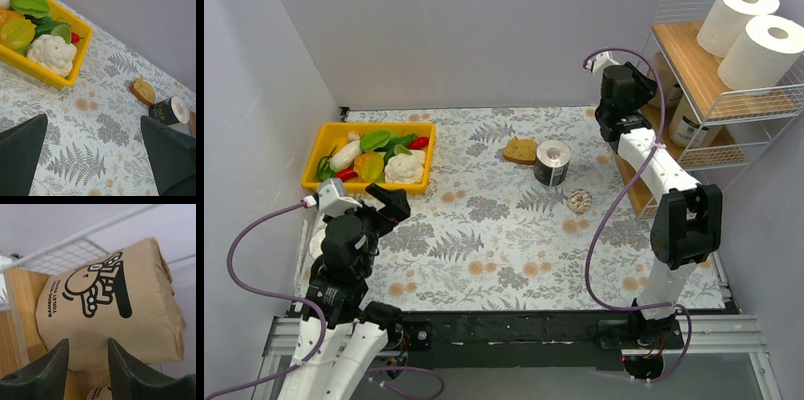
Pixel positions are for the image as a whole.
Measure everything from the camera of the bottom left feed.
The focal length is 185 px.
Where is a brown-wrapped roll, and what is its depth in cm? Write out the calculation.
Pixel: (113, 307)
Edge pixels: (40, 337), (174, 296)
Size in the image = sqrt((174 - 40)**2 + (337 - 296)**2) = 140 px
Actual size ~ 11.9 cm
Depth = focal length * actual size / size in the image = 185 * 11.9 / 140 = 15.7 cm
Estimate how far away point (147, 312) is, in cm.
13.5
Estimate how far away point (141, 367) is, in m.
0.09
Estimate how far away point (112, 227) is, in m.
0.41
